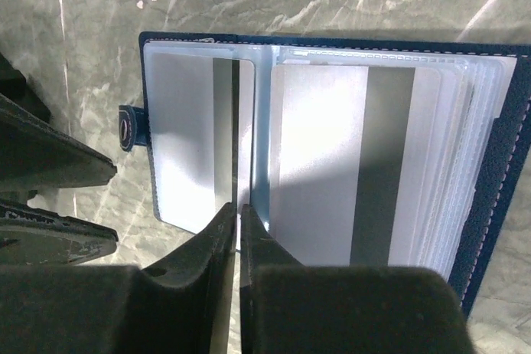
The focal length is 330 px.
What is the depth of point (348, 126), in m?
0.106
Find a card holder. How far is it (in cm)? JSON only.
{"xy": [372, 132], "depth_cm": 10.3}
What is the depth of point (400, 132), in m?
0.099
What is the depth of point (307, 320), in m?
0.030
